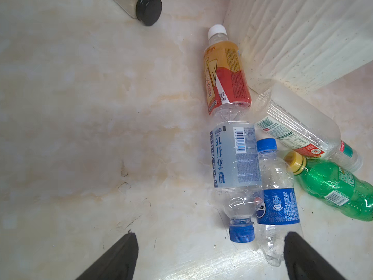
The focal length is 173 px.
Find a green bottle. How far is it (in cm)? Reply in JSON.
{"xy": [334, 187], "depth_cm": 24.5}
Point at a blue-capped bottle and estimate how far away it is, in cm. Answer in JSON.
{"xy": [235, 163], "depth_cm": 20.9}
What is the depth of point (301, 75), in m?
0.238
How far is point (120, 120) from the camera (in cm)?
23.6
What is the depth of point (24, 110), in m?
0.209
